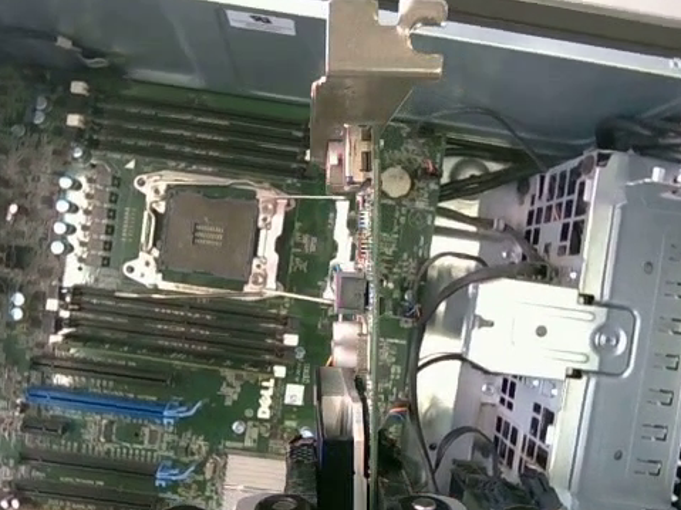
In camera coordinates, the motherboard located at (x=149, y=358) has a depth of 35.1 cm.
From the motherboard located at (x=149, y=358) to the gpu located at (x=344, y=429) it is 24.9 cm.
Pixel (x=614, y=496) appears at a camera distance of 29.1 cm.
The estimated depth of pixel (x=26, y=144) from the camera is 35.2 cm.
From the viewpoint of this photo, the gpu located at (x=344, y=429) is 13.6 cm away.
Out of pixel (x=639, y=375) and pixel (x=394, y=364), the one further from the camera is pixel (x=394, y=364).
From where the picture was taken, pixel (x=604, y=87) is about 26.2 cm away.
Along the camera's viewing axis, pixel (x=636, y=472) is 29.3 cm out.
